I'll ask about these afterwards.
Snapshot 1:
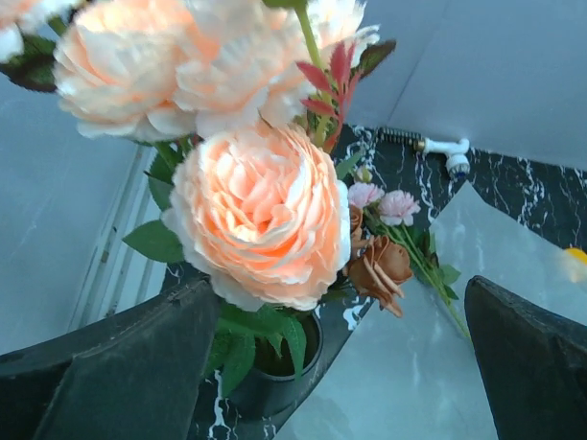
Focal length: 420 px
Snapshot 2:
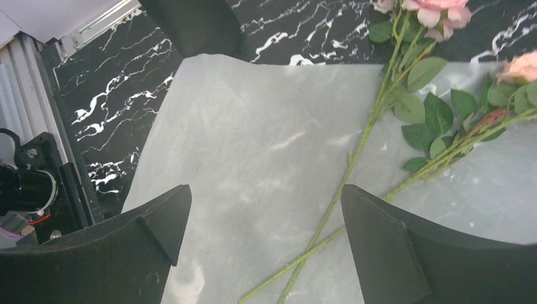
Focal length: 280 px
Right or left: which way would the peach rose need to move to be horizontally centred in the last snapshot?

left

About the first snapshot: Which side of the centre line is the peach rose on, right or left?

left

